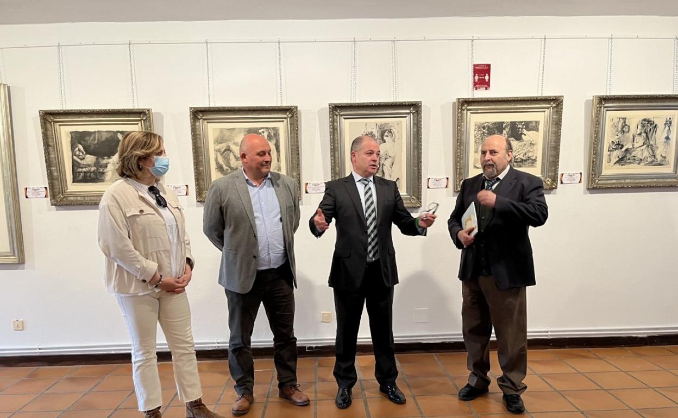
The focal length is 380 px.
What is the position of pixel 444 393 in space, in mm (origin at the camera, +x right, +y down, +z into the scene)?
(753, 1318, 2699)

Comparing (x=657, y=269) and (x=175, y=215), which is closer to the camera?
(x=175, y=215)

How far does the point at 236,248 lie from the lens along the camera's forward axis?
2.41m

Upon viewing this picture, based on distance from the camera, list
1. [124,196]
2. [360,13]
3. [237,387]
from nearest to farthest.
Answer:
[124,196]
[237,387]
[360,13]

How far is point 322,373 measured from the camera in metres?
3.05

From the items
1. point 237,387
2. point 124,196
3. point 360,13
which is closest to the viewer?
point 124,196

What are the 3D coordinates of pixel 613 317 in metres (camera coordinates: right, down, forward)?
(2.47, 0.98, 3.42)

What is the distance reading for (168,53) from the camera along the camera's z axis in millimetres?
3154

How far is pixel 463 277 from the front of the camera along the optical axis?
2551 millimetres

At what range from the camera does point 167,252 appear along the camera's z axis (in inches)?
84.8

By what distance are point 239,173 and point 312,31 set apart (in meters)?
1.50

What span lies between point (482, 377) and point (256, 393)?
1604 mm

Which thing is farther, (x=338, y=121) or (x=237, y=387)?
(x=338, y=121)

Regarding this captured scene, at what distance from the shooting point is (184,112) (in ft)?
10.5

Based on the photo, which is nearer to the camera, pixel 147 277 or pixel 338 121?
pixel 147 277

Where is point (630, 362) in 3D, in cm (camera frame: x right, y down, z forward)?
(240, 127, 312)

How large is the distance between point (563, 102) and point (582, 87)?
235 millimetres

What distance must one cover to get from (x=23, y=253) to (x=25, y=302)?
1.44 feet

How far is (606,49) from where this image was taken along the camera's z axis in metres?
3.21

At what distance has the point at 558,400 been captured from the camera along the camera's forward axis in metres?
2.58

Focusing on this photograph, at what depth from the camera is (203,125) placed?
3.15m

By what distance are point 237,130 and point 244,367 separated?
185 cm

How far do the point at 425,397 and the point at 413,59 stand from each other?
2.64 meters
